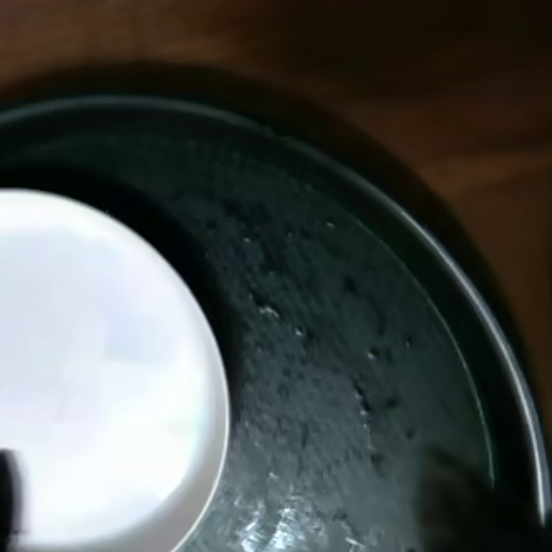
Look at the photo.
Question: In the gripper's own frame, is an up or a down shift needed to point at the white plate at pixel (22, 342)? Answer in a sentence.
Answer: To aim directly at the white plate at pixel (22, 342), the end effector must shift, in its own frame, down.

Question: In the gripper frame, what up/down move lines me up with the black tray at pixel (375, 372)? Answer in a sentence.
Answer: The TCP, moving up or down in the gripper's own frame to center on the black tray at pixel (375, 372), needs to go 5.3 cm down.

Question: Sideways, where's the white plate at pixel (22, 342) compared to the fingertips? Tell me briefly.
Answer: For the white plate at pixel (22, 342): 8.7 cm left.

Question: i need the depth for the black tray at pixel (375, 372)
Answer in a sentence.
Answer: The depth is 22.7 cm.

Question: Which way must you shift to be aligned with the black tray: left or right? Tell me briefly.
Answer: Should be right.

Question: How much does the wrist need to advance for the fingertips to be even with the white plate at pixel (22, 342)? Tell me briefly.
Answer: About 14.7 cm.

